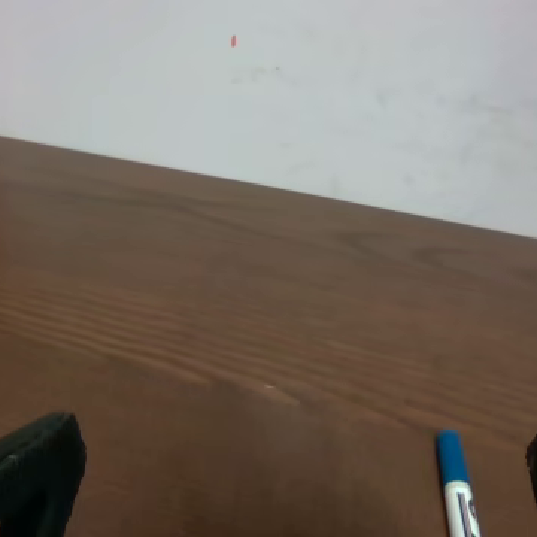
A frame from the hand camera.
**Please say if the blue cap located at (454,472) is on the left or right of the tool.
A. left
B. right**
B

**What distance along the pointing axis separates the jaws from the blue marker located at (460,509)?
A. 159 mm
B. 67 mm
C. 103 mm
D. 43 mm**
C

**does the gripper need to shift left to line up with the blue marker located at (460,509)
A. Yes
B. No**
B

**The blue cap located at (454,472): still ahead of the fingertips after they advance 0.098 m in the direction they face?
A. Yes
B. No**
A

